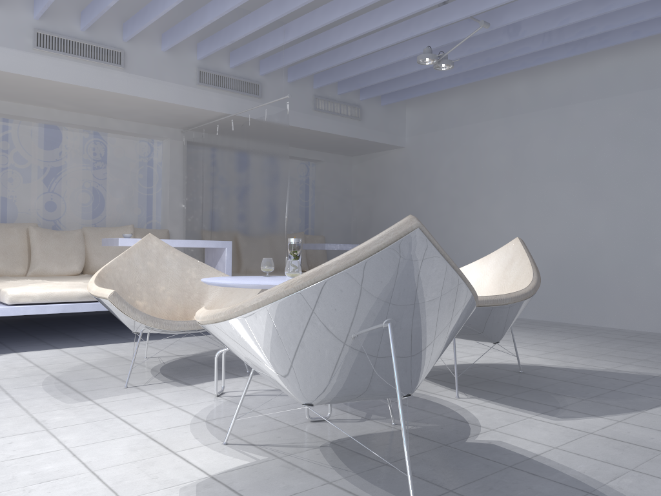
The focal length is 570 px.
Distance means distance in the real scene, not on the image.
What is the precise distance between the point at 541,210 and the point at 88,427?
4908 millimetres

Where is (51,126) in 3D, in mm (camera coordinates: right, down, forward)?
(-2774, -1203, 5687)

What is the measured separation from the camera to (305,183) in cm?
775

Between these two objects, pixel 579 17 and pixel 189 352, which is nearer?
pixel 189 352

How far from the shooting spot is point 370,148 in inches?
289

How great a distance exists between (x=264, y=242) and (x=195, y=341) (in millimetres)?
1271

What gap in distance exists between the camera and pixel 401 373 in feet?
5.62

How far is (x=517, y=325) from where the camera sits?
537cm

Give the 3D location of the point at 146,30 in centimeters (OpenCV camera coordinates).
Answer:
(-163, -193, 508)

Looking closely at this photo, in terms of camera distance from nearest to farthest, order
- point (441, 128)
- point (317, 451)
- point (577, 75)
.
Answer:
point (317, 451), point (577, 75), point (441, 128)

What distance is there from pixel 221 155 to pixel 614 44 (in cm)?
367

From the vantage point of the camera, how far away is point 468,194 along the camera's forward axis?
21.4 ft

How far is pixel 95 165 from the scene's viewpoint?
596 cm

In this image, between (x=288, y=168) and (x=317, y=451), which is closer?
(x=317, y=451)

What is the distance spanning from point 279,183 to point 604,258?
3085 mm

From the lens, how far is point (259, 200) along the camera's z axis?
5.14 m

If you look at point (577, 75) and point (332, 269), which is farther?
point (577, 75)

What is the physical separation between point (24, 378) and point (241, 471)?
175cm

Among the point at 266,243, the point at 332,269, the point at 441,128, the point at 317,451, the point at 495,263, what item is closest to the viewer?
the point at 332,269

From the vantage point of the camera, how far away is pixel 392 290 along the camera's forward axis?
59.5 inches

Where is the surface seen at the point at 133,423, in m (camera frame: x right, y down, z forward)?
(-0.75, 0.66, 2.16)

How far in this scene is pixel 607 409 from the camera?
2.47 meters

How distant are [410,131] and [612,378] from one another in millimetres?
4676
